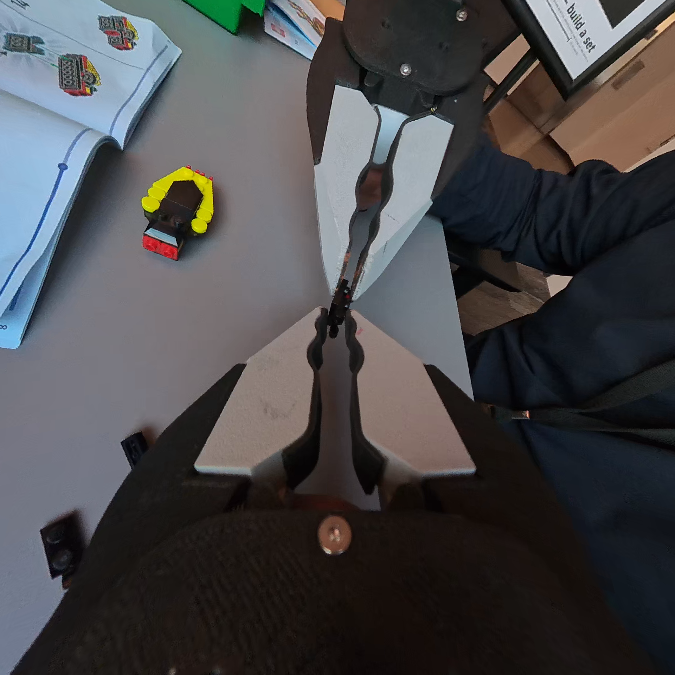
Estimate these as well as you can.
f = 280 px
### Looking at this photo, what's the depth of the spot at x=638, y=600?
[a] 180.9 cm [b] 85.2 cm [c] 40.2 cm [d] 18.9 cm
d

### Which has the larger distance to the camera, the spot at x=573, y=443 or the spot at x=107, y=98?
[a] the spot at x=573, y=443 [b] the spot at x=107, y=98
a

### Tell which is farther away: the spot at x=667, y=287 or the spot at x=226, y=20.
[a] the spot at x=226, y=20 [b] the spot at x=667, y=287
a

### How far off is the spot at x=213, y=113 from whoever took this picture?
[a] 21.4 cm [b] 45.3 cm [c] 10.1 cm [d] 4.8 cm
a

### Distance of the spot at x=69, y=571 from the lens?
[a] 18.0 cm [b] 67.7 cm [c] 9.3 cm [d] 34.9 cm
c

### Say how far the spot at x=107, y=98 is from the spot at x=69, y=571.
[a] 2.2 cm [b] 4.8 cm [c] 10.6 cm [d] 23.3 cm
d

